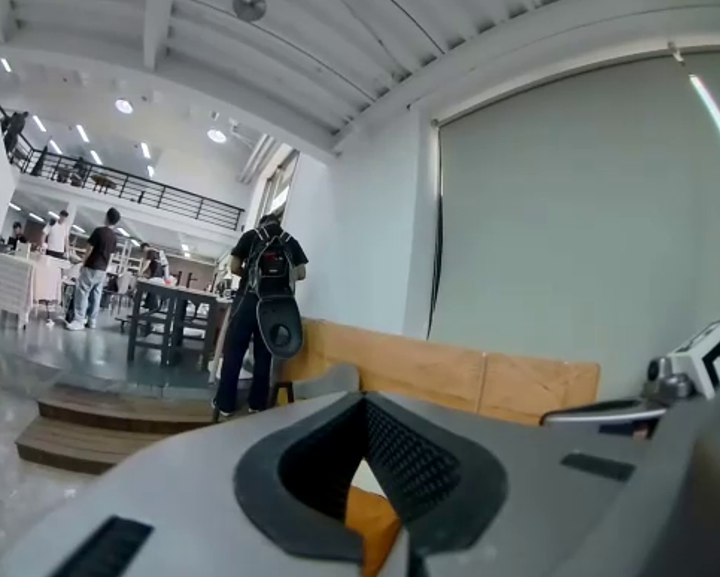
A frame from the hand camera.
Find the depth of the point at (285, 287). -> Roughly 157.1 centimetres.
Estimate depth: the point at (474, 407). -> Roughly 78.8 centimetres.
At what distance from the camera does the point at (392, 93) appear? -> Roughly 143.3 centimetres.
